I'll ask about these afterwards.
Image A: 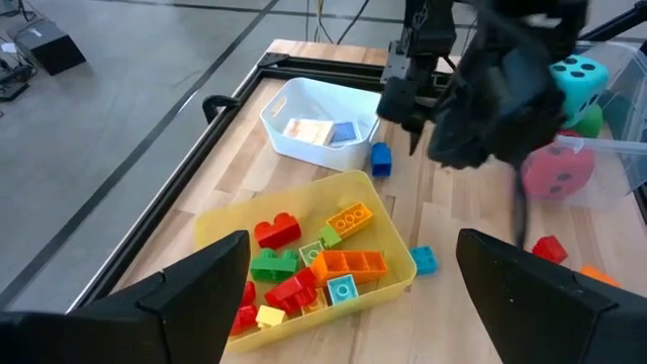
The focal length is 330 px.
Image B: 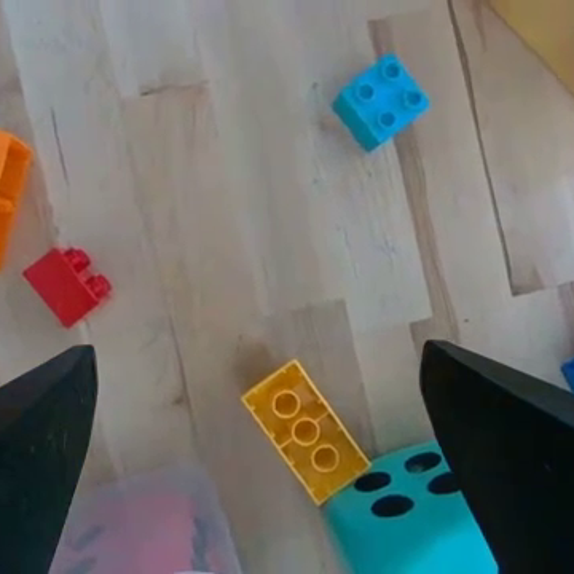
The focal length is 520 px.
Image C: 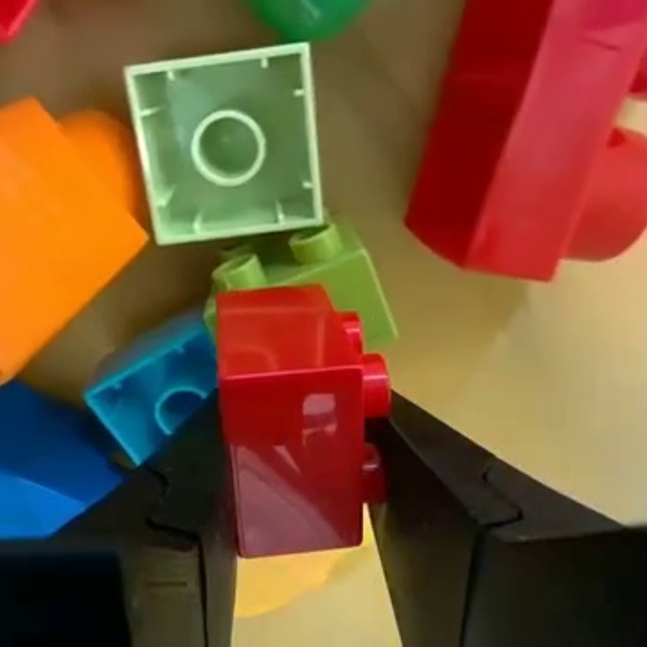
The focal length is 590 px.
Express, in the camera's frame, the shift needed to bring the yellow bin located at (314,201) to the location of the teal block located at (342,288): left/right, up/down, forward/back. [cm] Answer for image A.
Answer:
right 3.9 centimeters, down 10.1 centimeters, back 11.3 centimeters
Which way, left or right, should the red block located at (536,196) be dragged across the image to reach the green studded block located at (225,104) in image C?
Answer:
left
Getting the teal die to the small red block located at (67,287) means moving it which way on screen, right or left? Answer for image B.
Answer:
left
